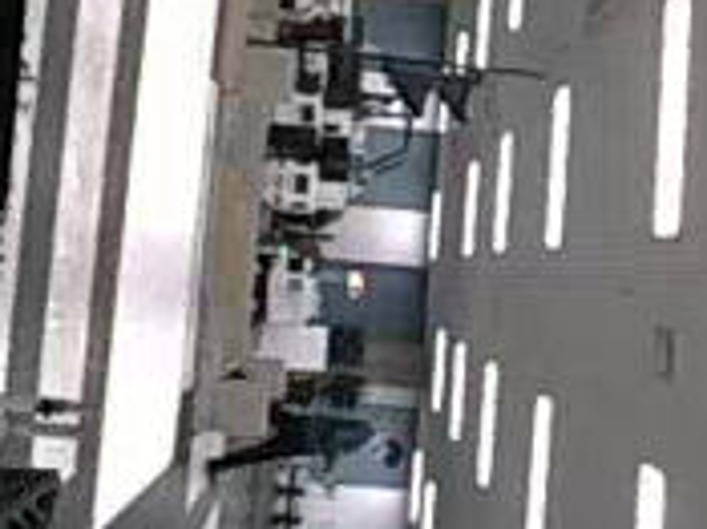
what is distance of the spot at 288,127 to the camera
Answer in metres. Estimated at 9.297 metres.
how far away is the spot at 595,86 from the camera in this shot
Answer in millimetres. About 5944 millimetres from the camera.
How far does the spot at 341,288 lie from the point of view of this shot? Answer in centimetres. Maybe 1237.9 centimetres.
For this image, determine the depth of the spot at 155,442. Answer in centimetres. I'd say 166.3 centimetres.
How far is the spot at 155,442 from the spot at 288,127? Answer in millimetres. I'd say 7849 millimetres.
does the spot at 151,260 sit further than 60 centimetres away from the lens yes
